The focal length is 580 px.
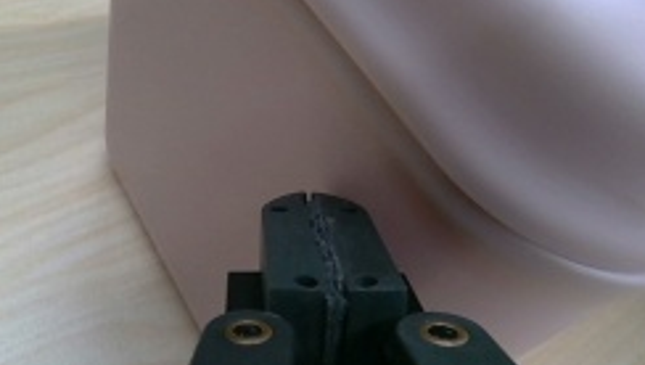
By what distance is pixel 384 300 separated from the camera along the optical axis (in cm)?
7.9

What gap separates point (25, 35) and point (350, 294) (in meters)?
0.23

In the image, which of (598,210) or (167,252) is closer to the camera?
(598,210)

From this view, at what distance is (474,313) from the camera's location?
3.75 inches

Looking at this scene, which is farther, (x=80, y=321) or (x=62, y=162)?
(x=62, y=162)

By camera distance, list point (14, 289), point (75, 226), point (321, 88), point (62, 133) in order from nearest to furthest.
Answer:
point (321, 88)
point (14, 289)
point (75, 226)
point (62, 133)

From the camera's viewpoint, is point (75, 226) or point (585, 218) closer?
point (585, 218)

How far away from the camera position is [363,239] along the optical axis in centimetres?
9.1

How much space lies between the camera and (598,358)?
23.6 centimetres

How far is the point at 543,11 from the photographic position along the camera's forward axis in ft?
0.23

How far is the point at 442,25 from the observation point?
0.08 metres

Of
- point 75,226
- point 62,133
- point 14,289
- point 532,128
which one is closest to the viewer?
point 532,128

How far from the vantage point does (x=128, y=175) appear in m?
0.20

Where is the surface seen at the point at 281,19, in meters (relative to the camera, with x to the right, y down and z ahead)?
(-0.007, -0.027, 0.098)

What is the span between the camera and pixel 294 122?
0.11m

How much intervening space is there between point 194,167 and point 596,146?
114mm

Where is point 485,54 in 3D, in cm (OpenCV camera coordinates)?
(2.0, -1.6, 7.5)

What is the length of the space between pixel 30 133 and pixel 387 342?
0.624ft

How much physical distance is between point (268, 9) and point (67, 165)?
5.72 inches

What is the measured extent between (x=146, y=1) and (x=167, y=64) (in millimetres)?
18

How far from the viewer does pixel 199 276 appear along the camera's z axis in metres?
0.18

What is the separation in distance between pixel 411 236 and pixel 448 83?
0.03 meters

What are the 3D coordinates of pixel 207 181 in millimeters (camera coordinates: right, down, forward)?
(-32, 0, 159)
